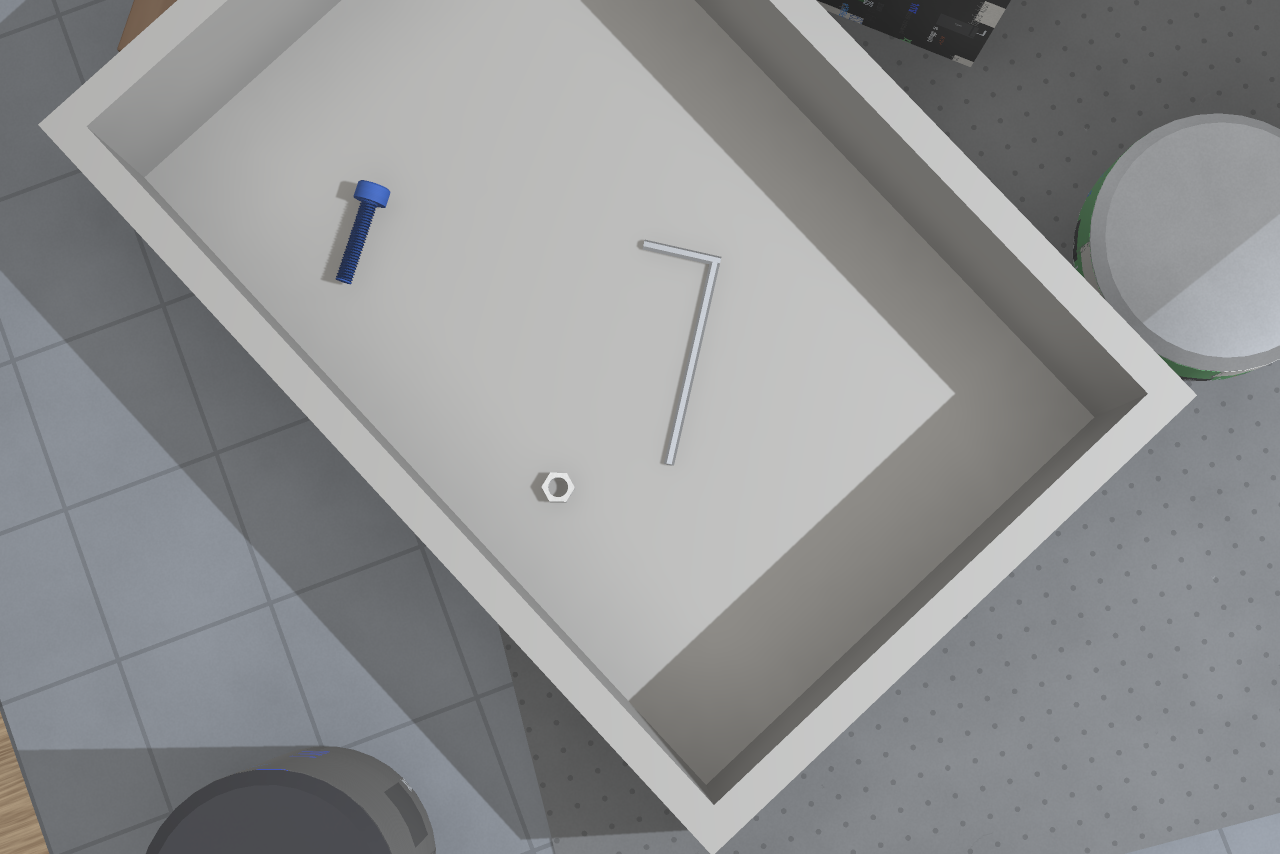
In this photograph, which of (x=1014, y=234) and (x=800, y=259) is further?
(x=800, y=259)

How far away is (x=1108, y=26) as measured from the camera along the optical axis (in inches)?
27.36

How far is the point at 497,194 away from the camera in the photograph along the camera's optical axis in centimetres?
68.7

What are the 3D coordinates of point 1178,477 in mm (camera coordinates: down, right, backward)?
(17, 181, -681)

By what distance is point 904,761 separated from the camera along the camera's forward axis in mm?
672

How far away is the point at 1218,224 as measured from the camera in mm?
653

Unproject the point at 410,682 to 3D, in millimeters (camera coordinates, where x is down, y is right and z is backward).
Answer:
(85, -77, -675)

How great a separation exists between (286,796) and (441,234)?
21.0 cm

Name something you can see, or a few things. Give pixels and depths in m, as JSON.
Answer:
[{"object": "hex key", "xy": [696, 335], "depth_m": 0.679}]

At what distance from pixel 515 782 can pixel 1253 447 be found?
272 millimetres

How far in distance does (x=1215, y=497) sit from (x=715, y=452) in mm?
169

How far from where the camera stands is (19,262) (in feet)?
2.259

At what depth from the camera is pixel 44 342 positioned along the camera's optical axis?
0.686 meters

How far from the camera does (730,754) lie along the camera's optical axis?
669mm

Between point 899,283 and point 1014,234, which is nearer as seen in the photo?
point 1014,234

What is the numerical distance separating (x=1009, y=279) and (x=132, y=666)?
315 millimetres

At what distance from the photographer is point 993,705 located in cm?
67.3
